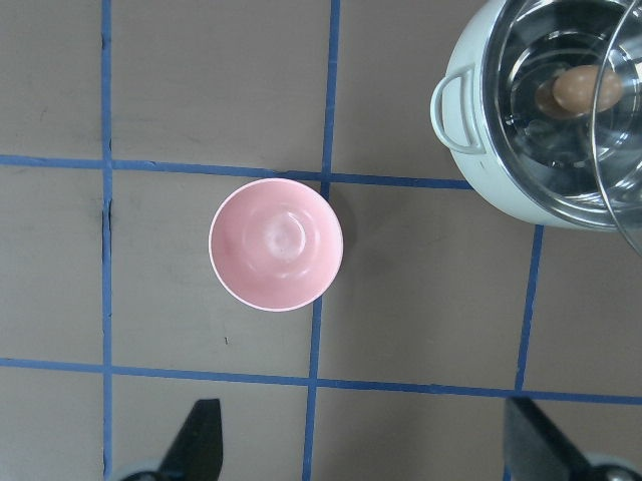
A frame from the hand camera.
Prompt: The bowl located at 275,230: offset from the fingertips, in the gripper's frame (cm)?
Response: Left 7 cm, then up 3 cm, then forward 35 cm.

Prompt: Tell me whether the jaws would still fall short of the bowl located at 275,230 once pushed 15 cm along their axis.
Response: Yes.

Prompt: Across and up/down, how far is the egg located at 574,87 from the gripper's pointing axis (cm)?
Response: Right 22 cm, then up 17 cm.

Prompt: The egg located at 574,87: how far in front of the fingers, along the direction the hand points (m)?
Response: 0.28 m.

